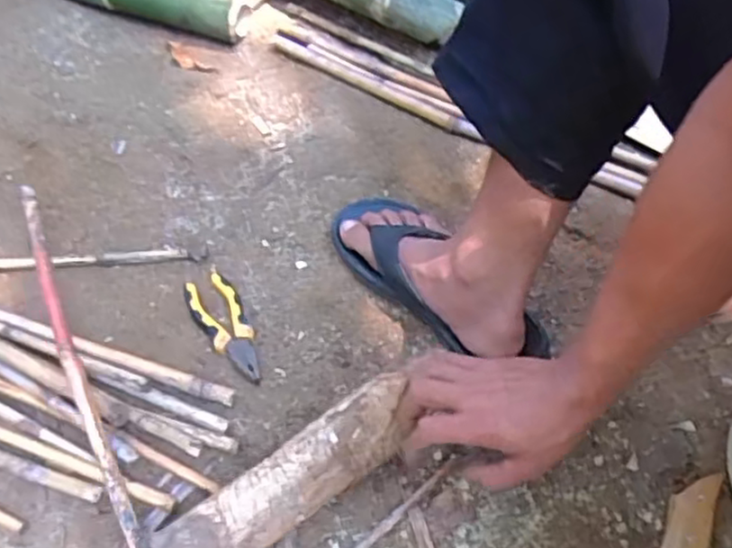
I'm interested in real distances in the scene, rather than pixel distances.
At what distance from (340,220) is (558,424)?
1.229ft

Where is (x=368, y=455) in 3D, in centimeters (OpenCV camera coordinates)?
(0.3, 15.4, 60.2)

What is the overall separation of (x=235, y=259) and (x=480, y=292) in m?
0.32

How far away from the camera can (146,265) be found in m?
0.83

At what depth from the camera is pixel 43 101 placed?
94.5cm

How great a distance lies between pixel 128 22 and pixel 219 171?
1.088ft

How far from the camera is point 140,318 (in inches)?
30.97

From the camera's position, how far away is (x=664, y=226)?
1.332 feet

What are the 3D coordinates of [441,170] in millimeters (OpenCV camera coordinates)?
(95, -129, 882)

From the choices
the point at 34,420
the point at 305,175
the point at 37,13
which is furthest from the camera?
the point at 37,13

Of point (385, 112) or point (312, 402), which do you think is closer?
point (312, 402)

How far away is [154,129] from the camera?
3.019ft

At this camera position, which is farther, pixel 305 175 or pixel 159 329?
pixel 305 175

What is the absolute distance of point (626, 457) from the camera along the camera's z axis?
2.184 ft

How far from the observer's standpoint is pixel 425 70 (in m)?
0.97

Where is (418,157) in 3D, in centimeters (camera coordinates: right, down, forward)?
(6.7, -14.9, 89.8)

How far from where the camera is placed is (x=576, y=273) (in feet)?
2.59

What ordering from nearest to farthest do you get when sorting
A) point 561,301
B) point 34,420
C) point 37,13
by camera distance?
point 34,420
point 561,301
point 37,13

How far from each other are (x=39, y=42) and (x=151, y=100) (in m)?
0.22

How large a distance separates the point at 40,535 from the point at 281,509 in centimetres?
23.7

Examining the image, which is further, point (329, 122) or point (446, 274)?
point (329, 122)

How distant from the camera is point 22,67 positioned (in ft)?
3.21

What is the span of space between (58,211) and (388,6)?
49.3 cm
